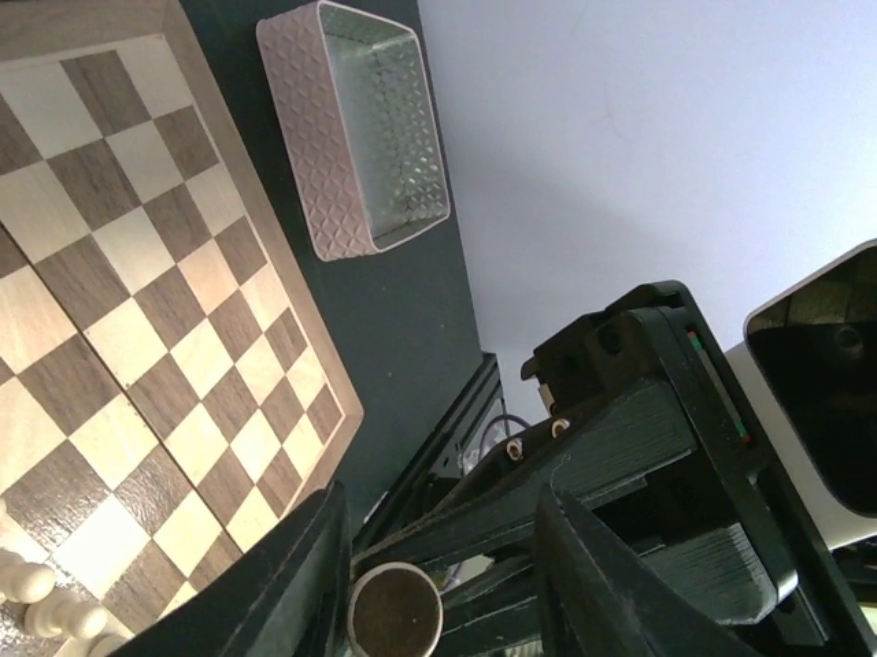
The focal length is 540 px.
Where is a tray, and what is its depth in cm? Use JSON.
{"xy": [346, 71], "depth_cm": 45.3}
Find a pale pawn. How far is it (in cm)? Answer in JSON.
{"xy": [62, 615], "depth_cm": 18.5}
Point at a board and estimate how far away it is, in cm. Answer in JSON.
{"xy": [178, 397], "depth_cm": 25.2}
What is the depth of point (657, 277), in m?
0.690
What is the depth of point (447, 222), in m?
0.661
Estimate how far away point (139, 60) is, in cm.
24.4
